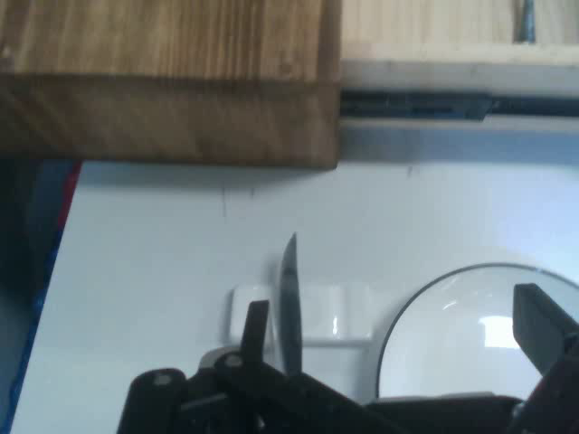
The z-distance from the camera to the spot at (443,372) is 393 mm.
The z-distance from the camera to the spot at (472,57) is 353 mm.
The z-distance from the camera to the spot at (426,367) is 392 mm.
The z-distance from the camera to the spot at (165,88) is 348 mm.
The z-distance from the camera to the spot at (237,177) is 457 mm.
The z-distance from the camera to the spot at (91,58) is 341 mm.
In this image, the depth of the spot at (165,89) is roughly 349 mm.
